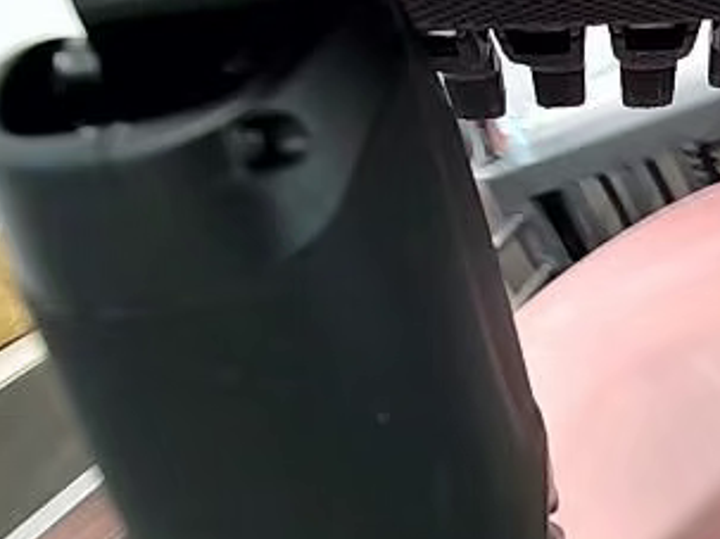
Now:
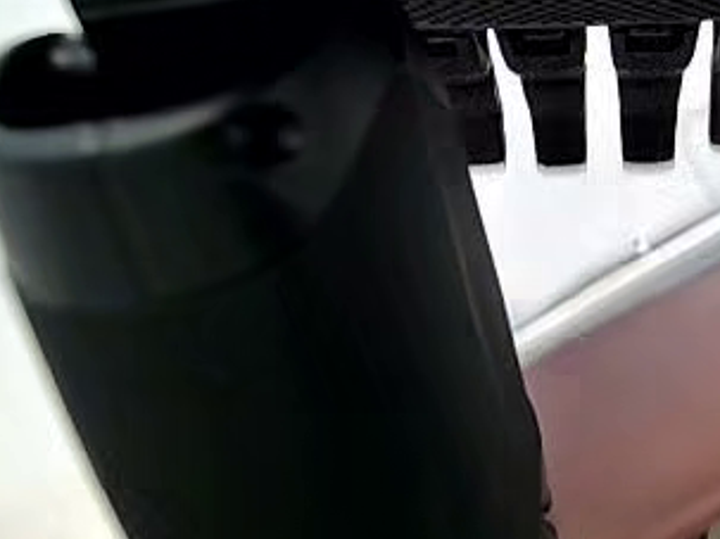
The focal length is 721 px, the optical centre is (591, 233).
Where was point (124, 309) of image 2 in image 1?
on the gripper
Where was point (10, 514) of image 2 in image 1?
hidden
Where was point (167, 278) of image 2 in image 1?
on the gripper
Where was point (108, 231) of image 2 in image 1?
on the gripper
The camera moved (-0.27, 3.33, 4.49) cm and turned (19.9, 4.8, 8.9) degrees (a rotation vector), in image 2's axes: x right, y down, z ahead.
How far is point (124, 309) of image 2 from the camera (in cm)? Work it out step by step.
In image 1: it moves with the camera, so can't triangulate
Estimated depth: about 4.3 cm
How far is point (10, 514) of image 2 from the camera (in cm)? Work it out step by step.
In image 1: hidden, so can't triangulate
Estimated depth: about 61.7 cm
